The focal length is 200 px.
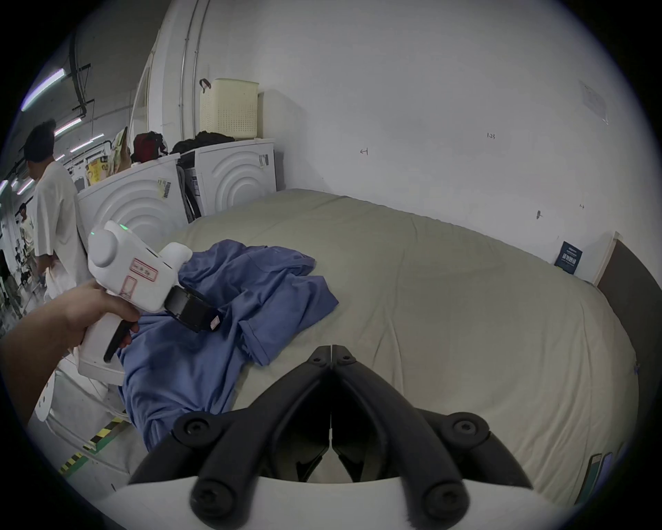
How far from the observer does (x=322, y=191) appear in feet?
4.025

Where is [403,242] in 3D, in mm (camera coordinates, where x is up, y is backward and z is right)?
(71, -580, 224)

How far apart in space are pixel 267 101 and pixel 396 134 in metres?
1.026

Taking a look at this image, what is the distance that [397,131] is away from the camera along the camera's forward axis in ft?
2.634

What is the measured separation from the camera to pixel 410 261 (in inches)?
19.16

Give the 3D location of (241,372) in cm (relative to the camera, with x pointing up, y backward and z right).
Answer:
(-15.7, -24.0, -13.0)

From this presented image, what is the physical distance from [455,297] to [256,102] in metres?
1.651

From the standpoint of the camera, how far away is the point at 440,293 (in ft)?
1.254

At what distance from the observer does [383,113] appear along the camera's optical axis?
787 millimetres

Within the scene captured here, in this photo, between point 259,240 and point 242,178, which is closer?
point 259,240

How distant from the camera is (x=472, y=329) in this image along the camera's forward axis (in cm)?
29.6

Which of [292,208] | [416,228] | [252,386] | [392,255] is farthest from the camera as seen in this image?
[292,208]

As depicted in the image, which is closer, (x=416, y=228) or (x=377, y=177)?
(x=416, y=228)

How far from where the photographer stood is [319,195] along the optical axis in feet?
3.380

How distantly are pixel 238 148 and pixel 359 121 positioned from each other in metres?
0.688

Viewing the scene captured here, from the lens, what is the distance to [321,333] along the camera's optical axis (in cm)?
30.8

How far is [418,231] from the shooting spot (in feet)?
2.181

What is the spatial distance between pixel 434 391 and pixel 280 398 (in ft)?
0.845

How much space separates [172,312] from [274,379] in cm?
16.8

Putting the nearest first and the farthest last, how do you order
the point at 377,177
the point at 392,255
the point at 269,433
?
the point at 269,433 < the point at 392,255 < the point at 377,177

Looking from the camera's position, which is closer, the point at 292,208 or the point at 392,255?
the point at 392,255

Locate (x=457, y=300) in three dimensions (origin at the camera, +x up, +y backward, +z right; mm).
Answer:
(-76, -361, 271)

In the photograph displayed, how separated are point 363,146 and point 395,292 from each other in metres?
0.896
